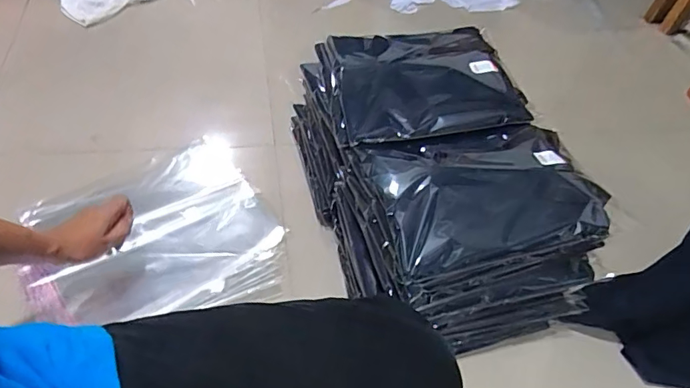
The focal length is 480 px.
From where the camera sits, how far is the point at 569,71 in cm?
140.4

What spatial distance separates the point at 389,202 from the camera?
28.17 inches

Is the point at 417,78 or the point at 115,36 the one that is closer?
the point at 417,78

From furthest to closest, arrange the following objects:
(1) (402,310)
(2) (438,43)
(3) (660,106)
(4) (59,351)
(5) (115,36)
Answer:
(3) (660,106) → (5) (115,36) → (2) (438,43) → (1) (402,310) → (4) (59,351)

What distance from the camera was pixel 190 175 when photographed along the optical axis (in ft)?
3.245

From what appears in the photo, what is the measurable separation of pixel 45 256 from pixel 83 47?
2.450 ft

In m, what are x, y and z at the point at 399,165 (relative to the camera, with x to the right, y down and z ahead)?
(0.084, -0.044, 0.741)

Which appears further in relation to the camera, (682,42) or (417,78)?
(682,42)

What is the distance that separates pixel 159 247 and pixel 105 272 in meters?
0.100

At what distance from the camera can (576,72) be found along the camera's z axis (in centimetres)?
139.7

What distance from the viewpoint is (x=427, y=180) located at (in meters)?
0.702

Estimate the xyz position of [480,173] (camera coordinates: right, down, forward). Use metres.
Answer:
(0.199, -0.029, 0.712)

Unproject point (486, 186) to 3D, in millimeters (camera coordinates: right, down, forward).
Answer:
(205, -11, 701)

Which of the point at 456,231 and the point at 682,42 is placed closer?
the point at 456,231

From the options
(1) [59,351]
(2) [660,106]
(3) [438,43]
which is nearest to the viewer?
(1) [59,351]

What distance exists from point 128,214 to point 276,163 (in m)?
0.343

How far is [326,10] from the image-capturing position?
4.696 feet

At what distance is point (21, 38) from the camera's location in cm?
116.7

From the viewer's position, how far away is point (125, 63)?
3.852 ft

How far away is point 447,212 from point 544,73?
0.937 metres

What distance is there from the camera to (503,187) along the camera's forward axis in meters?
0.696

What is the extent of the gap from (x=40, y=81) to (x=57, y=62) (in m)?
0.064

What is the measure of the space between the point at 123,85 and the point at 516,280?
97.6cm
